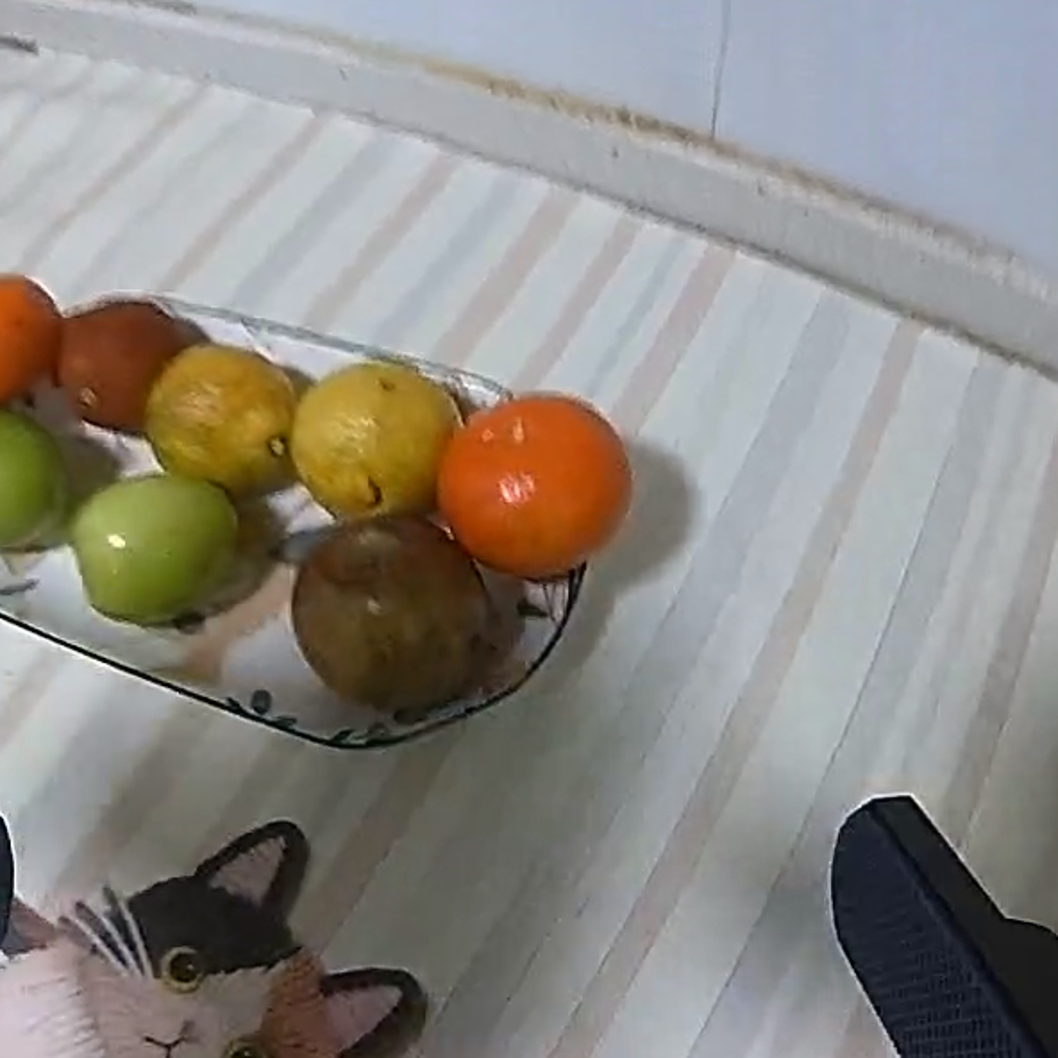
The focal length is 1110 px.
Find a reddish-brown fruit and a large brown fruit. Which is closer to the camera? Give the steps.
Reddish-brown fruit: at (124, 363), depth ~ 42.1 cm
Large brown fruit: at (392, 613), depth ~ 34.4 cm
Comparison: 34.4 < 42.1
Closer: large brown fruit
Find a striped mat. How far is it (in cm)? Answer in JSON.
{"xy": [785, 542], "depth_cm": 41.5}
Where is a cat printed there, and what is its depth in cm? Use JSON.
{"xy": [159, 1024], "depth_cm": 33.8}
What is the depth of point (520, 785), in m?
0.375
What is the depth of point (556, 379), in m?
0.465
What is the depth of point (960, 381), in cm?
44.7
